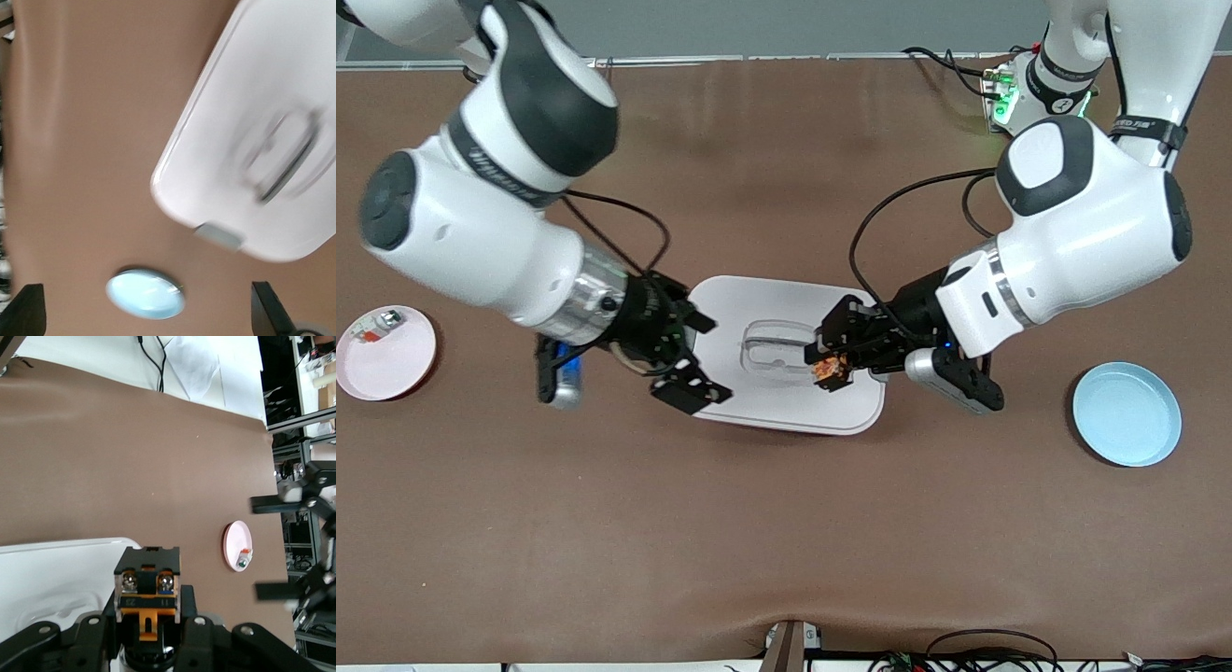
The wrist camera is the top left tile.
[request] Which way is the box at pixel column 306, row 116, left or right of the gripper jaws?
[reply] right
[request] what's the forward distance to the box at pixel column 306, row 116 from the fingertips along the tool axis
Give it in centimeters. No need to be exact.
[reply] 20
